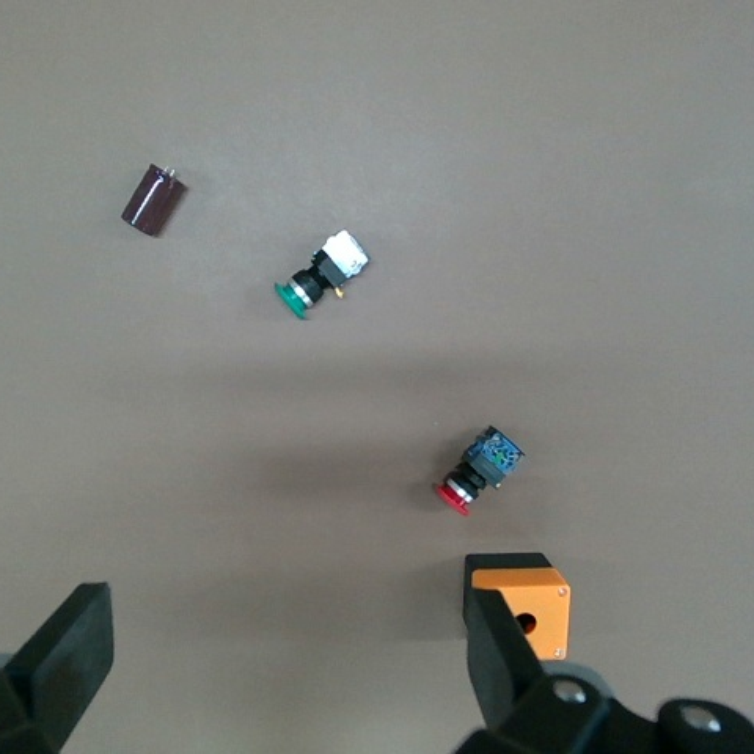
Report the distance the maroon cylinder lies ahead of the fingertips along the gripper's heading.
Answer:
approximately 35.0 centimetres
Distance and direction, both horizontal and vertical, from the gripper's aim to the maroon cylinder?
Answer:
left 12.8 centimetres, then up 17.2 centimetres
